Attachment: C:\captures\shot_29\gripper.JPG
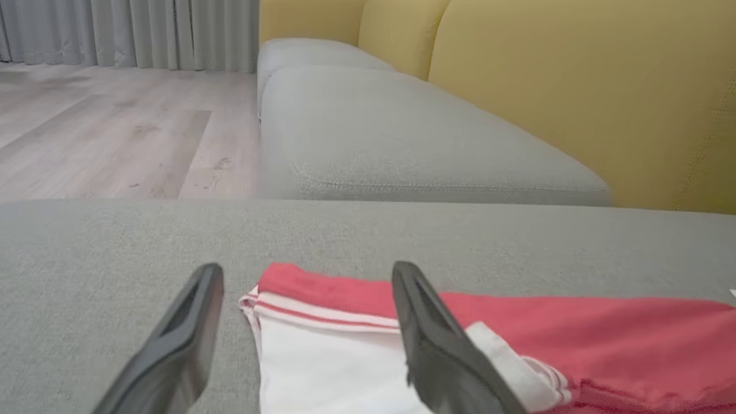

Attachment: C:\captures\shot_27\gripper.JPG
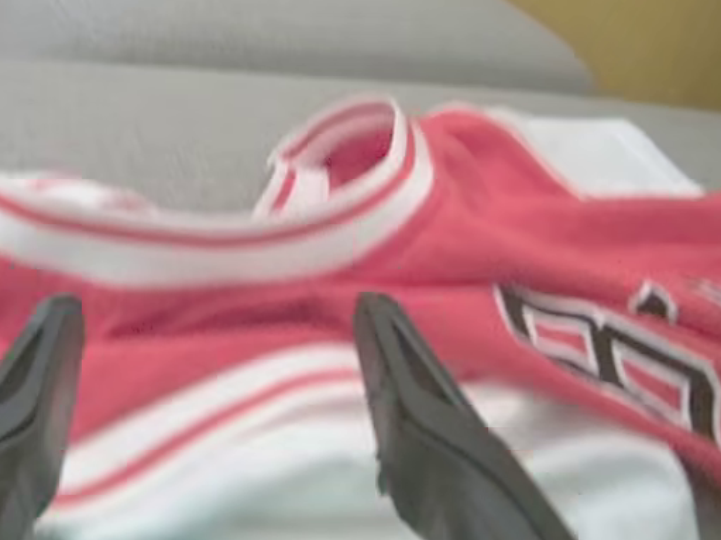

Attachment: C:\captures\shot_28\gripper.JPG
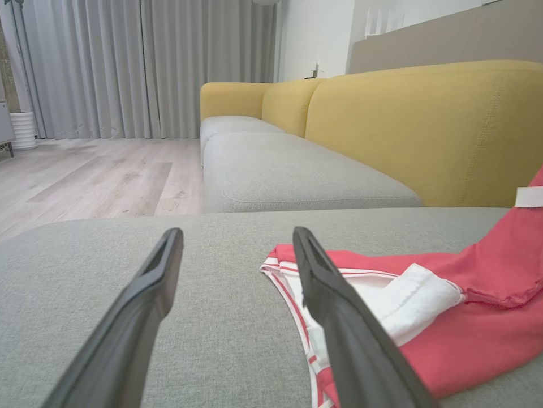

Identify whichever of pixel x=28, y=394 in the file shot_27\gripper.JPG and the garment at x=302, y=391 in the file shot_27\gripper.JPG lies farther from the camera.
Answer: The garment at x=302, y=391 in the file shot_27\gripper.JPG.
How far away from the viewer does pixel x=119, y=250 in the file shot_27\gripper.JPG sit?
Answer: 15.0 cm.
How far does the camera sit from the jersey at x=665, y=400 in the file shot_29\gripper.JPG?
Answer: 21.4 cm.
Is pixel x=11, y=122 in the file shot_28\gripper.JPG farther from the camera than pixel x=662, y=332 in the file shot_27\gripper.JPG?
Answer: Yes.
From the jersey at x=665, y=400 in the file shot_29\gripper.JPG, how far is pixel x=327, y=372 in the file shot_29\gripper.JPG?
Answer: 16.4 cm.
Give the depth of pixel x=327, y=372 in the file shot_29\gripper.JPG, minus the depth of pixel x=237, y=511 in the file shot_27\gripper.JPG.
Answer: 7.3 cm.
